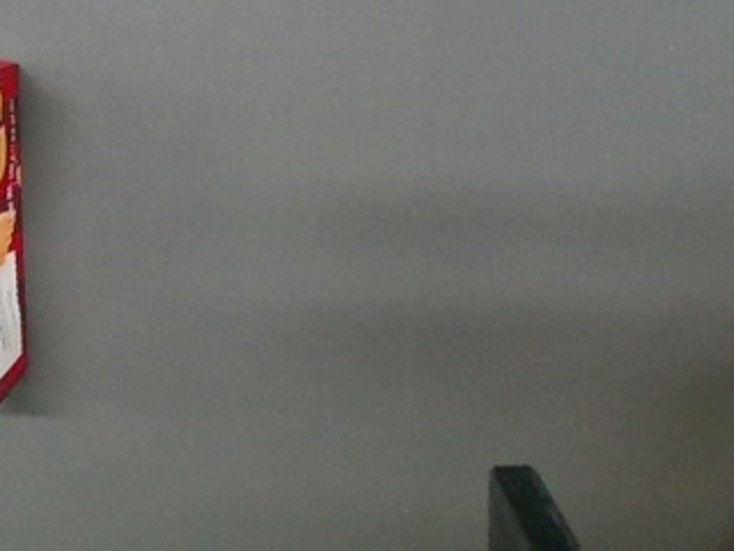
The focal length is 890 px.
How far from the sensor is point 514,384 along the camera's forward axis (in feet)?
1.993

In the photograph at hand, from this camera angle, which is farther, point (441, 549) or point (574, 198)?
point (441, 549)

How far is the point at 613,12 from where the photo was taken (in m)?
0.533

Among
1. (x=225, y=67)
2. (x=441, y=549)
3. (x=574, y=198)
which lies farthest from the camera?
(x=441, y=549)

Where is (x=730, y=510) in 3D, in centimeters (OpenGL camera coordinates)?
(25.0, -16.1, -65.6)

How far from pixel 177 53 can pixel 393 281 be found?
0.643ft

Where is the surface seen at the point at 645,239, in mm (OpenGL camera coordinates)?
(176, 24, -582)

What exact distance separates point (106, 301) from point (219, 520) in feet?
0.571

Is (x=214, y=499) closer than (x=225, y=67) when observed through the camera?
No

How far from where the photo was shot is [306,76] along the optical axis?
527mm

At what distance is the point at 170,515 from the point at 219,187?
233 millimetres

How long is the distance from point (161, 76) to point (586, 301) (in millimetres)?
305

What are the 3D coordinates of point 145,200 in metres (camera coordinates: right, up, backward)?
(-0.138, 0.046, -0.542)

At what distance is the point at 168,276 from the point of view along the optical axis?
559mm

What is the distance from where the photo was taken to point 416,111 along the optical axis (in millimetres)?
540

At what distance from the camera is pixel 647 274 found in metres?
0.590

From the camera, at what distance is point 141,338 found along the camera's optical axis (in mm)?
570

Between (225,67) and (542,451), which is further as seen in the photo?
(542,451)

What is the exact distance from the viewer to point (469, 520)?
67.2 centimetres

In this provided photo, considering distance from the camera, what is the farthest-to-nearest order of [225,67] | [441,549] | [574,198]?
[441,549]
[574,198]
[225,67]

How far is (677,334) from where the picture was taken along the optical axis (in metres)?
0.606

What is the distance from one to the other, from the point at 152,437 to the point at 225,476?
0.057 m

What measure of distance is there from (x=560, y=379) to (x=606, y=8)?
0.241 metres
